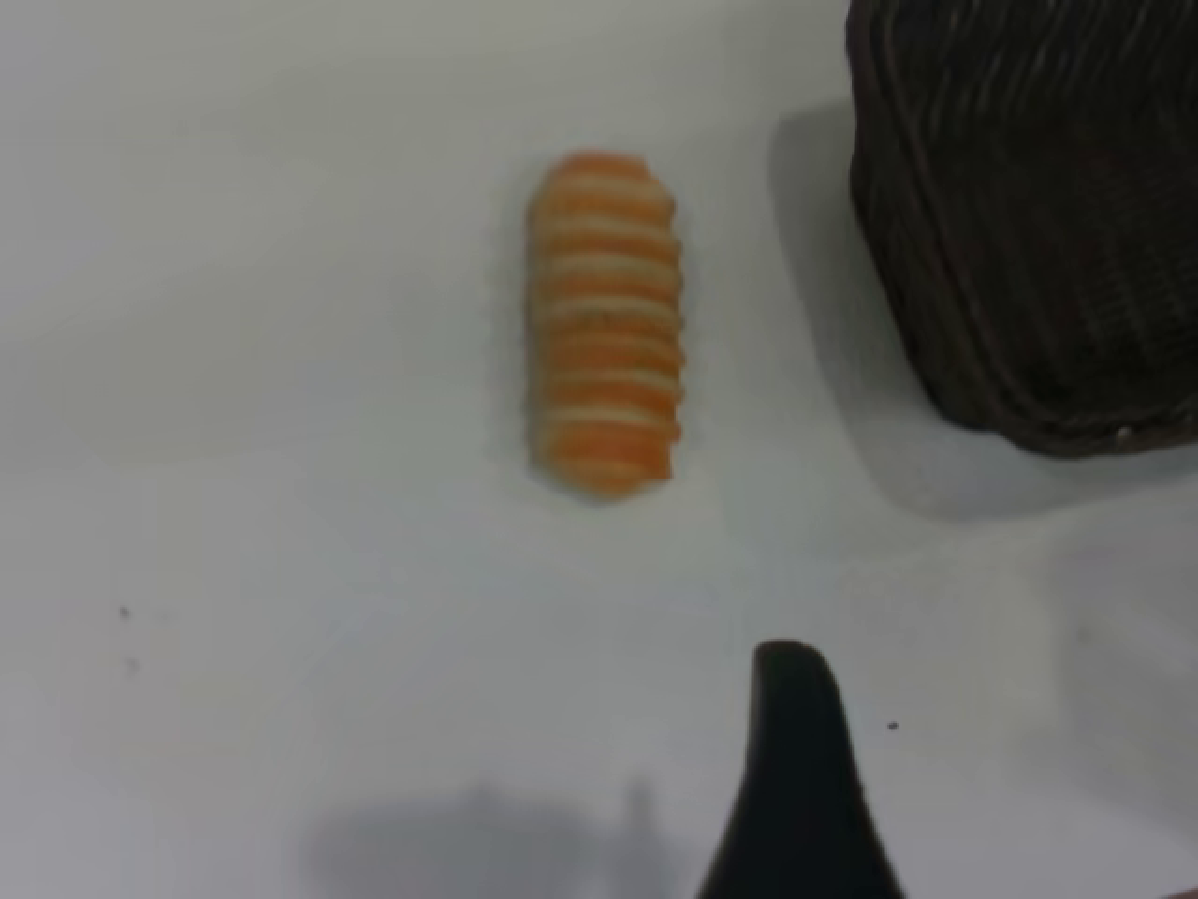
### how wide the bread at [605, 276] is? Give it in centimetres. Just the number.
6.2

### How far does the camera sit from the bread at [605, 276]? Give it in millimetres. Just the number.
458

